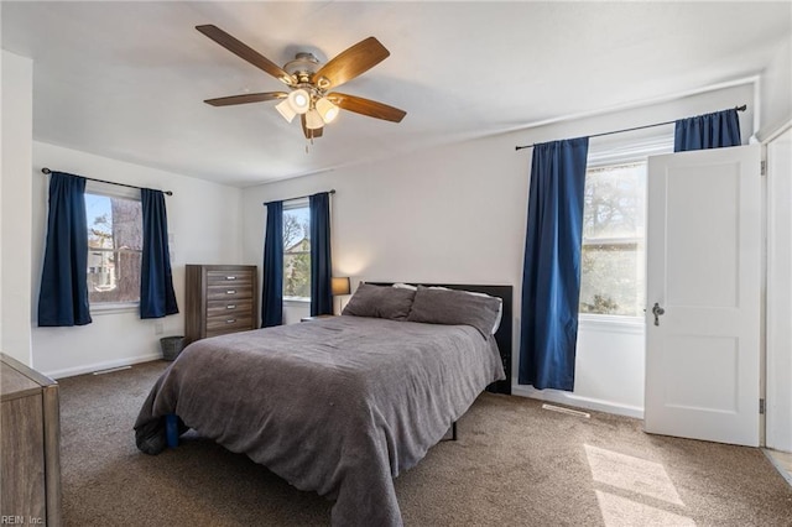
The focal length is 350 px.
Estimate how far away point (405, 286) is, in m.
3.598
